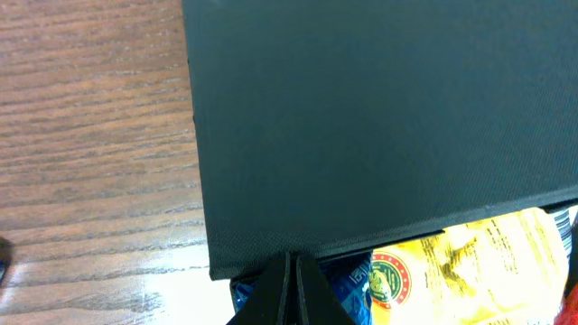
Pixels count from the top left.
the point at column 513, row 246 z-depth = 14.6 cm
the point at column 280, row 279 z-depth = 7.4 cm
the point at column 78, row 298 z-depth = 16.7 cm
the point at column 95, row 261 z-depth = 16.7 cm
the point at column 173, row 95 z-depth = 16.6 cm
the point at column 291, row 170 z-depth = 10.7 cm
